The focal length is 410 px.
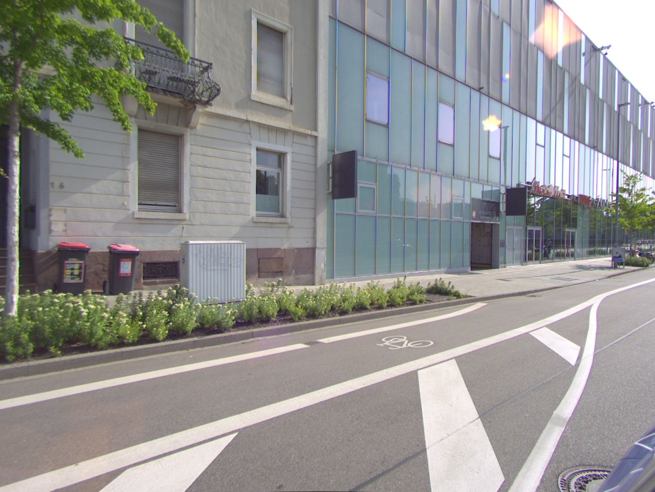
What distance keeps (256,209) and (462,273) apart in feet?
35.2

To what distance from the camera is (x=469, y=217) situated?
20.8 meters

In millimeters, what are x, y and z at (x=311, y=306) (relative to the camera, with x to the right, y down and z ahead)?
(-321, 1158, 8203)

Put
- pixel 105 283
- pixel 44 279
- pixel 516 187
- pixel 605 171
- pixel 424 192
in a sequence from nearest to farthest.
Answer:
pixel 44 279 → pixel 105 283 → pixel 424 192 → pixel 516 187 → pixel 605 171

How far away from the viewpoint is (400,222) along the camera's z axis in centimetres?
1709

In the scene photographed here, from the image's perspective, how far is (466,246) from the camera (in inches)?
816

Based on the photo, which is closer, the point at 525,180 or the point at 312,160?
the point at 312,160

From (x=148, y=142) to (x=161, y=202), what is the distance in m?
1.45

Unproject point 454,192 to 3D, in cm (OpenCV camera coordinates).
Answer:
(616, -252, 1981)

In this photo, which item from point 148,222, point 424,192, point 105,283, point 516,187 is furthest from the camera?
point 516,187

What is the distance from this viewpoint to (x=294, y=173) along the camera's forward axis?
42.7 ft

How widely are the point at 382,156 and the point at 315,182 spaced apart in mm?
3964

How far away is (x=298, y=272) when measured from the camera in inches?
520

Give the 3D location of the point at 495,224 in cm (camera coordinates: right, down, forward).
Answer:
(966, -118, 2352)

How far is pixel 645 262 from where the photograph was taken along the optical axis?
93.0 ft

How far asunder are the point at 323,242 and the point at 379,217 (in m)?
3.41

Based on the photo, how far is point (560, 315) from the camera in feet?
29.9

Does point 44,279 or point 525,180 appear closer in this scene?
point 44,279

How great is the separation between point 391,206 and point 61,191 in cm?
1153

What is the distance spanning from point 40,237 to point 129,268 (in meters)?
1.85

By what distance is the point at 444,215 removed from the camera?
19289 mm

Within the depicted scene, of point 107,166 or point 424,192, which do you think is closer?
point 107,166

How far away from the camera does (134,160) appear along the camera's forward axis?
32.0 ft
